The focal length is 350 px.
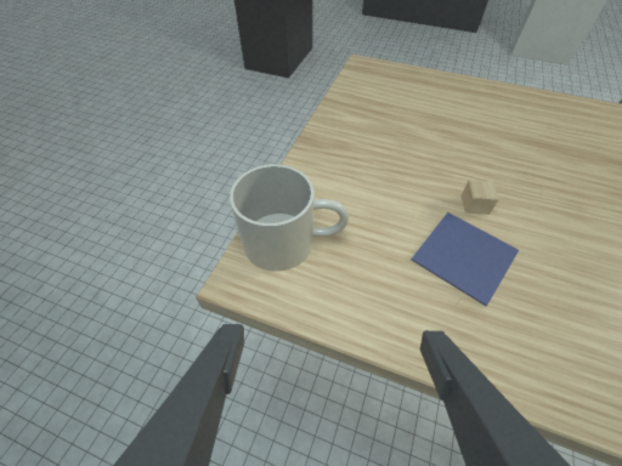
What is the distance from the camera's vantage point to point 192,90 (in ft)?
6.759

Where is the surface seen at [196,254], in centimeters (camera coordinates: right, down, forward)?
(-44.9, 8.3, 136.8)

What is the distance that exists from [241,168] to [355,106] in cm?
117.6

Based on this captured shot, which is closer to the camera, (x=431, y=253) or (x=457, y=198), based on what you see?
(x=431, y=253)

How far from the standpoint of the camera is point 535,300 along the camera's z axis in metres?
0.357

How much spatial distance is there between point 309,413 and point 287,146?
3.988ft

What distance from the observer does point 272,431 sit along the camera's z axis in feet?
3.292

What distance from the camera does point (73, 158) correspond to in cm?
170.2

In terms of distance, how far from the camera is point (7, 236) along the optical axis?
4.660ft

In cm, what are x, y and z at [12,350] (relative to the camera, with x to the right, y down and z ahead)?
(-97.4, 38.3, 114.3)

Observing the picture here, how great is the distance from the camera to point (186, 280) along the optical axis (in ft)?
4.255

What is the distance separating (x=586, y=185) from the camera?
1.496 feet

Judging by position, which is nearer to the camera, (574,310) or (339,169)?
(574,310)

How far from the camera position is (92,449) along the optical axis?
0.976 meters

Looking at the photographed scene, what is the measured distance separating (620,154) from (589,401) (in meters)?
0.373

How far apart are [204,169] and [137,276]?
0.597 m

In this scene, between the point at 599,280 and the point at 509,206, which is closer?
the point at 599,280

